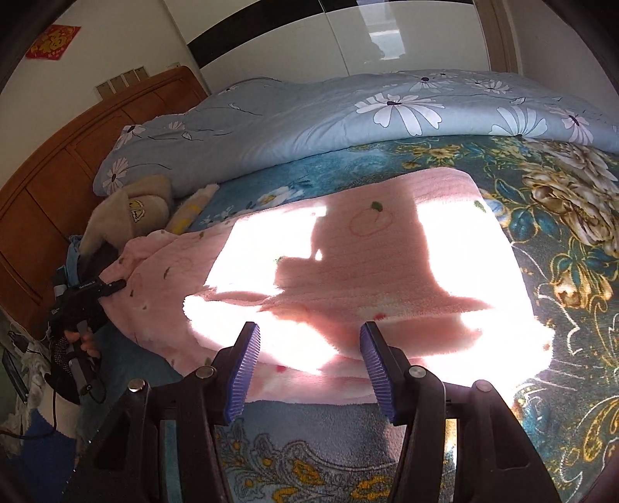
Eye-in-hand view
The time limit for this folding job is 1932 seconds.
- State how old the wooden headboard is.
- Can't tell from the photo.
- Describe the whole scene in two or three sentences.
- A pink fleecy item lies spread on a bed with a floral cover, lit by bright patches of sunlight. A blue floral quilt is bunched towards the far side, and a brown wooden headboard stands on the left. Dark gripper jaws are in the foreground, and a hand holding another black device is at the left edge.
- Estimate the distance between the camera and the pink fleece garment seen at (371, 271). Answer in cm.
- Estimated at 16.2 centimeters.
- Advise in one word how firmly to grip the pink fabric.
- Gently
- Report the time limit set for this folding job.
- 1932 seconds
